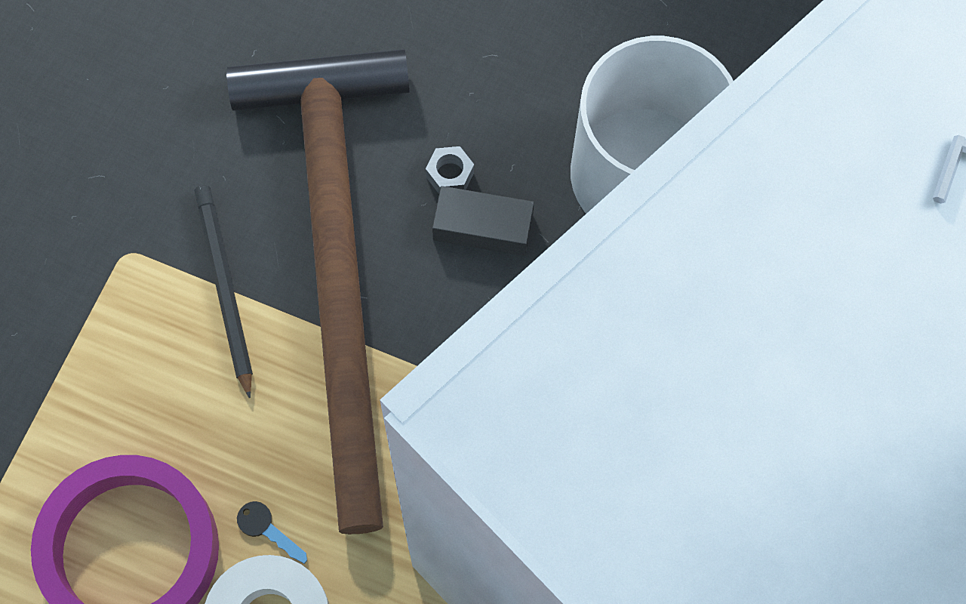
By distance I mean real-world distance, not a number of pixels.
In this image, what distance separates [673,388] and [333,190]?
39.3cm

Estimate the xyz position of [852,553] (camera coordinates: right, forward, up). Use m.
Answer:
(0.134, 0.564, -0.091)

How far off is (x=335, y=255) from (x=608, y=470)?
0.378 m

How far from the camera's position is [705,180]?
61.2 cm

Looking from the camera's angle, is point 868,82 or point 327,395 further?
point 327,395

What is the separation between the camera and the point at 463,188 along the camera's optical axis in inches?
37.47

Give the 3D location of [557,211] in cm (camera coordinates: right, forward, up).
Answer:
(4.6, 95.6, 5.6)

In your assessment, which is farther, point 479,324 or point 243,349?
point 243,349

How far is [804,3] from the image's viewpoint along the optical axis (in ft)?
3.301

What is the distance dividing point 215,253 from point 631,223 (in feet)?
1.288

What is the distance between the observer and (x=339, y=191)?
0.931 metres

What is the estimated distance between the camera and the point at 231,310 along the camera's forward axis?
0.920 meters

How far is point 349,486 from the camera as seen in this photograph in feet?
2.854

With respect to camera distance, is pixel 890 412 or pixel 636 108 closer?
pixel 890 412

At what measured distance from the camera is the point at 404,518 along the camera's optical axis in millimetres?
748

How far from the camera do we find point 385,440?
2.968 ft

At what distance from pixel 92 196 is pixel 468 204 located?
232 millimetres
